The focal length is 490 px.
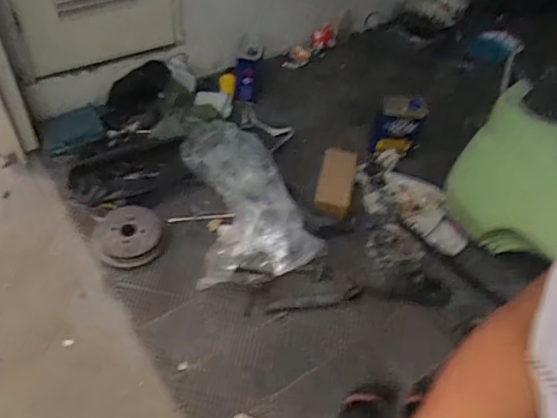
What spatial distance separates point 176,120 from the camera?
76.49 inches

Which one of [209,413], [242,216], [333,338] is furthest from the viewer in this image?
[242,216]

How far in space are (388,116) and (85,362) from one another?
4.557 feet

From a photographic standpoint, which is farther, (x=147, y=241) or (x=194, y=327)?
(x=147, y=241)

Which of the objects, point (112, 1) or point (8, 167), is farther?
point (112, 1)

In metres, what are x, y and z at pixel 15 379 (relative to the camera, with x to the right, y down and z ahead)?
(-0.756, 0.490, 1.356)

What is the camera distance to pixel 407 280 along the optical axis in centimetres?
164.5

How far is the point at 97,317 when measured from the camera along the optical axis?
4.935ft

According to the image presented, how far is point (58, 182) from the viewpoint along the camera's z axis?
183.8cm

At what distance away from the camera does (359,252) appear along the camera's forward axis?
175.3cm

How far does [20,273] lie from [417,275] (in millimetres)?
1307

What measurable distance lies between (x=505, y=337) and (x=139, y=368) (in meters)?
1.173

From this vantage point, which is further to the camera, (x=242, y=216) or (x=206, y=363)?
(x=242, y=216)

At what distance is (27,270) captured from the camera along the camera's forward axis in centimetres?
156.0

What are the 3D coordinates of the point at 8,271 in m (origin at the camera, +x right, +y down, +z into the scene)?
(-0.885, 0.204, 1.546)

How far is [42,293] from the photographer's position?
1.514 metres

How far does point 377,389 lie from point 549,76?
1.466 metres

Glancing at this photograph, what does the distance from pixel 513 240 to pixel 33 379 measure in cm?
153.3

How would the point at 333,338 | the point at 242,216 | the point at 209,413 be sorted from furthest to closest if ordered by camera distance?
the point at 242,216
the point at 333,338
the point at 209,413

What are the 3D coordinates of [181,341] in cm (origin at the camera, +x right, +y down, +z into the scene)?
(-29.4, 40.3, 146.8)

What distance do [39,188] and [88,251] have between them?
41.5 centimetres

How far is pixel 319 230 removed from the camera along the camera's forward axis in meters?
1.805

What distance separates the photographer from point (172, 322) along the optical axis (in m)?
1.483
